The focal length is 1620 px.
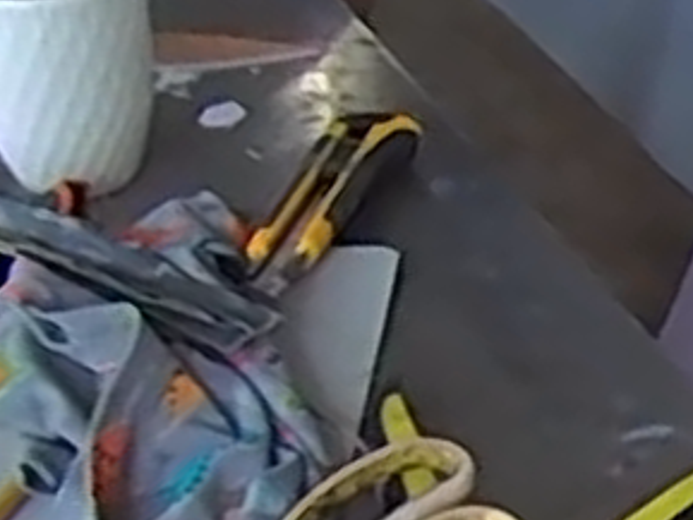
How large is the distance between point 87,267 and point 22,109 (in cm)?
11.2

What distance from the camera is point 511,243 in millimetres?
706

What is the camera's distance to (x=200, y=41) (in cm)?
85.2

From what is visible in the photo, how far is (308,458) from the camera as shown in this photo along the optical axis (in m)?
0.548

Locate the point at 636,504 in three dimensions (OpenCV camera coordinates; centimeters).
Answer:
(9.6, 8.1, 53.3)

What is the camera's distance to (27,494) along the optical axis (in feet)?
1.814

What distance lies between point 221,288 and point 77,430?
3.47 inches

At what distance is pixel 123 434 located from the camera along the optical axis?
551mm

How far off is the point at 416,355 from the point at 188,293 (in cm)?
8.9

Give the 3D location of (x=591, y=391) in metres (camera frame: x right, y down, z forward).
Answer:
(0.091, 0.049, 0.599)

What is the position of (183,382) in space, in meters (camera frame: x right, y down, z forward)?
(-0.056, 0.042, 0.567)

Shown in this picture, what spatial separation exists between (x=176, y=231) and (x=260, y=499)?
0.580 ft

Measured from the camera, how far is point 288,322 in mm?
610

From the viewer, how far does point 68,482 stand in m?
0.540

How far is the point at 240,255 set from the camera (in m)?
0.655

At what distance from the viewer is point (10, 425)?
0.556 meters
